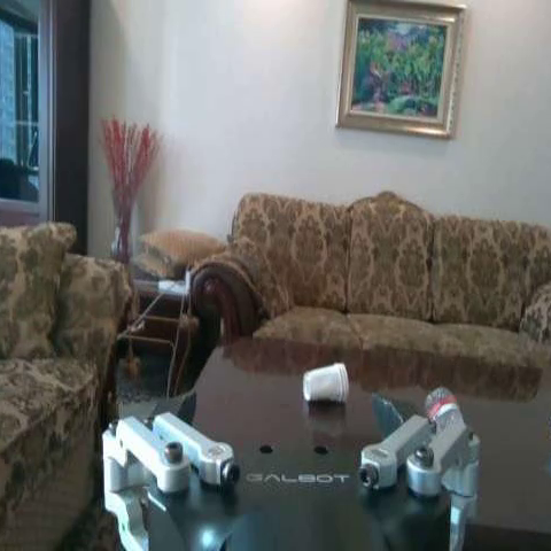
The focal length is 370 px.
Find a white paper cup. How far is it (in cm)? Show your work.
Position in the image: (327, 382)
Opposite edges: (302, 383), (348, 383)
Apparent size = 348 - 302 = 46 px
Real size ≈ 11.8 cm
Distance = focal length · real size / apparent size = 370 · 11.8 / 46 = 94.9 cm
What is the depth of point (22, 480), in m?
0.880
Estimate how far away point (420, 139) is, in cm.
267.1
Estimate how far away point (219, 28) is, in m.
2.675
